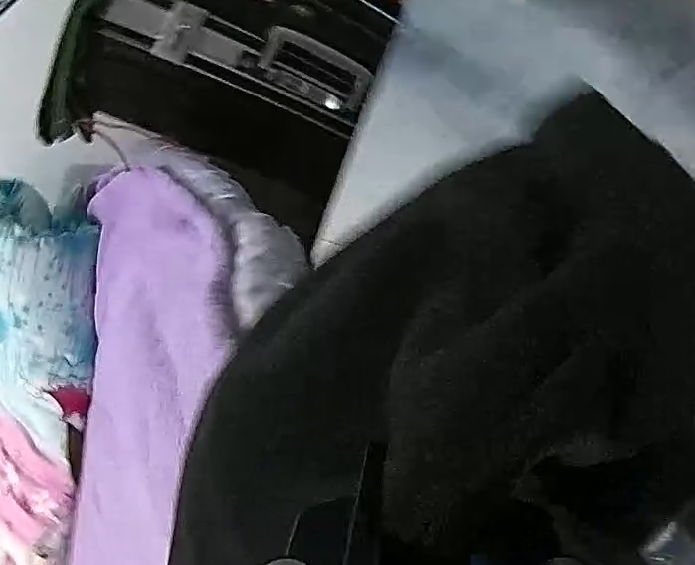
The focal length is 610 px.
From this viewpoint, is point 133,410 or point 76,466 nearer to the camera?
point 133,410

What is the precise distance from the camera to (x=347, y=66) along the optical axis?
797 millimetres

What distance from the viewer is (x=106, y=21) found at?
674mm

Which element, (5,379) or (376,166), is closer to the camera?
(376,166)

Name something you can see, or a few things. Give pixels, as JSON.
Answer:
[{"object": "black fleece", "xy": [529, 323]}, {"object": "purple blanket", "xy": [141, 363]}]

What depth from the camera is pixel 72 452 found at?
83.9 centimetres

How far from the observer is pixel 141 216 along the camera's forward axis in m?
0.62

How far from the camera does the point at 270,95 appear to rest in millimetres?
783

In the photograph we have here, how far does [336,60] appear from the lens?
0.79m

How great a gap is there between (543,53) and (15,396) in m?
0.90

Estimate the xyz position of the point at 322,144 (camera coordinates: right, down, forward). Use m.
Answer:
(-0.036, -0.189, 0.832)

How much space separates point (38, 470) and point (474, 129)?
2.911ft

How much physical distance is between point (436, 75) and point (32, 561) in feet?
3.17

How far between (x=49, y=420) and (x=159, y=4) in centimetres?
60.0

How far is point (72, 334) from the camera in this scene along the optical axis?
2.692ft

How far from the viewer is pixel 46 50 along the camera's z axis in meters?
1.05

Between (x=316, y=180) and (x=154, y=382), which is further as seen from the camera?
(x=316, y=180)

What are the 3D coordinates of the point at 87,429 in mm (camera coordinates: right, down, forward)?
(-382, 206, 824)
